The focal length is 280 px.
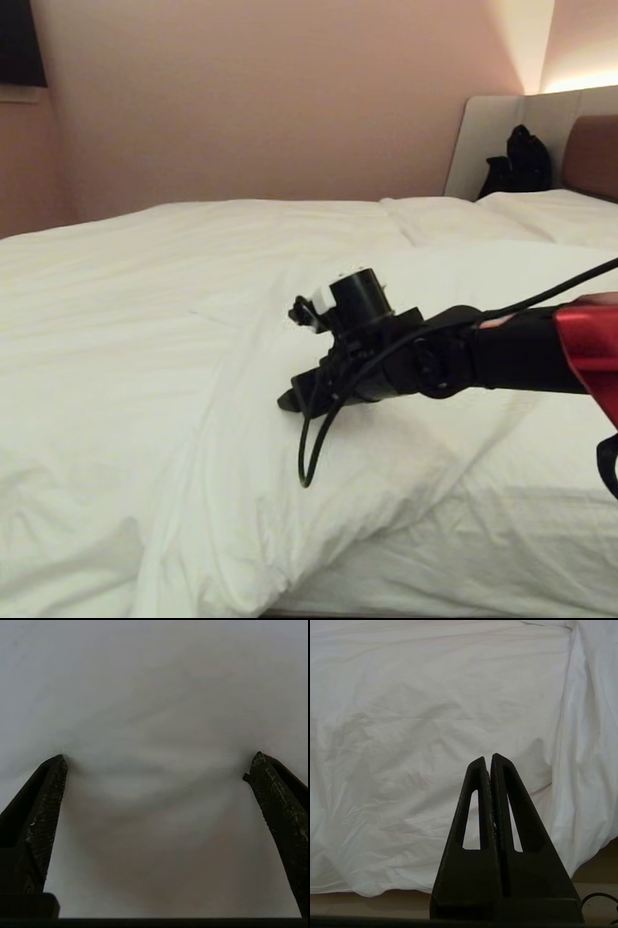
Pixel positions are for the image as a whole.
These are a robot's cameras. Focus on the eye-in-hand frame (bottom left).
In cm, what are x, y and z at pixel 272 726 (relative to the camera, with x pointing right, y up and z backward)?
(5.0, 2.0, -12.1)

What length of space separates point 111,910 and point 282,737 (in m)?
0.119

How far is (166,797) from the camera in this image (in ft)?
0.422

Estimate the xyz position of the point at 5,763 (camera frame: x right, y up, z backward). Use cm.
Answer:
(-8.1, 0.6, -14.6)

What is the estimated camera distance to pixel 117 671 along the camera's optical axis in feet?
0.420

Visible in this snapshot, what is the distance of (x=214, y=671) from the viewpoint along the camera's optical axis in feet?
0.404

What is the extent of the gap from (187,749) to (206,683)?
0.100 ft

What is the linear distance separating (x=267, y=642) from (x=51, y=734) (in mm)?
109

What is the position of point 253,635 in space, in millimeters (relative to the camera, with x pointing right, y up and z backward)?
(43, 61, -123)

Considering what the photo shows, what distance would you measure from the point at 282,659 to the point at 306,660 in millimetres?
10

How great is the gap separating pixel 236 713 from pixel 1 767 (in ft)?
0.408

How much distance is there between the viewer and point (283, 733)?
12.0cm

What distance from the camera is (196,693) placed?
124 mm

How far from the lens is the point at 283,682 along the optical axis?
0.121 metres

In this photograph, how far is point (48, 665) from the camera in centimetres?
13.5

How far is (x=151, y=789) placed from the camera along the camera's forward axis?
0.128 m

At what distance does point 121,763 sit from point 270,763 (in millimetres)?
64

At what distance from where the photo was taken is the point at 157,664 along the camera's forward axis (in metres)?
0.126
